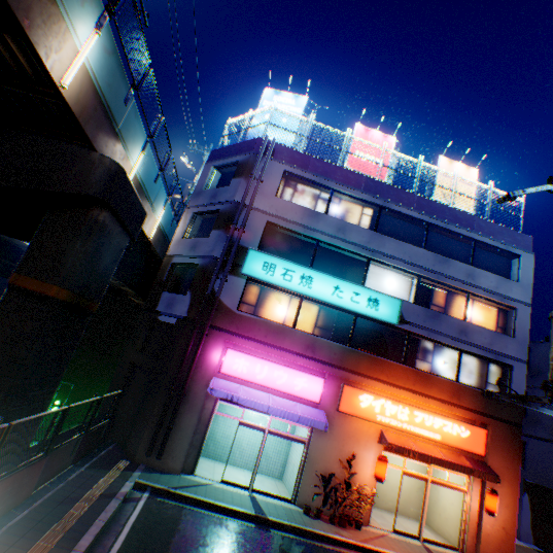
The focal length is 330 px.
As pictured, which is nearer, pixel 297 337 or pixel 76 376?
pixel 297 337

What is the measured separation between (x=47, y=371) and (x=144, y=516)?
5248mm

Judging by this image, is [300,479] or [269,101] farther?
[269,101]

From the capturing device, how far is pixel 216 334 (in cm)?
1436

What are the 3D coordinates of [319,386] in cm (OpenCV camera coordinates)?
(191, 484, 1458)

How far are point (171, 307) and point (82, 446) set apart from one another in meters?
6.23

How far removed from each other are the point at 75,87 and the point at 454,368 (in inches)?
733

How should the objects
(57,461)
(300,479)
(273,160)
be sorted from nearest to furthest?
(57,461) → (300,479) → (273,160)

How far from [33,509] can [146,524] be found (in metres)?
2.85

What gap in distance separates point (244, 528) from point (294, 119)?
1945cm

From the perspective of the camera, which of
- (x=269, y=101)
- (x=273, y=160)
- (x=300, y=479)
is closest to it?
(x=300, y=479)

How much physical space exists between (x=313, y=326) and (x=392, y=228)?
7.07 m

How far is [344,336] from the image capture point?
15.9 m

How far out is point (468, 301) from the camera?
55.2ft

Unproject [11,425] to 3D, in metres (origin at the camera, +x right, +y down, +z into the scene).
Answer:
(-5.03, 2.83, 6.29)

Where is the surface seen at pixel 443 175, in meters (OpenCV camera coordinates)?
(10.50, -6.37, 20.67)

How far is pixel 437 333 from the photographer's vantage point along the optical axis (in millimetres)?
15998

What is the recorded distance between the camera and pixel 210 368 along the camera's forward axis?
13981mm

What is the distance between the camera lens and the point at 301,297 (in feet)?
50.8

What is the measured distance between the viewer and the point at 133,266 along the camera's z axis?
86.6 ft

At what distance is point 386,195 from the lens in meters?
17.5

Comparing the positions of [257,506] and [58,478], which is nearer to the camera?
[58,478]

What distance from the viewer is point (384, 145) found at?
2046cm
